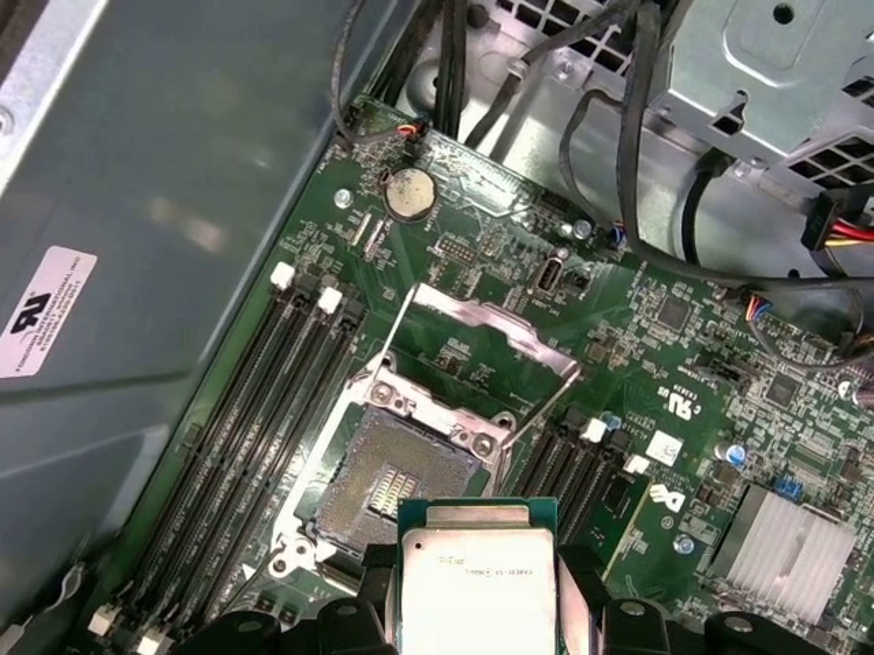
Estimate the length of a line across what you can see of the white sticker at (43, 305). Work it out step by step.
Actual span ≈ 3.0 cm
Edges: (6, 377), (73, 250)
Apparent span = sqrt((73 - 6)^2 + (377 - 250)^2) = 144 px
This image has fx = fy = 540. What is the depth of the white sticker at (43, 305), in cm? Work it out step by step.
Distance from the camera = focal length * actual span / apparent span = 540 * 3.0 / 144 = 11.2 cm
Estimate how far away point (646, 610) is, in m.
0.104
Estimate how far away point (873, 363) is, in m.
0.233
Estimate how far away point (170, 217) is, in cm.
14.0
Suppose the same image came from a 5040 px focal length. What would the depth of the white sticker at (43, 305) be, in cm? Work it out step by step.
Distance from the camera = focal length * actual span / apparent span = 5040 * 3.0 / 144 = 105.0 cm
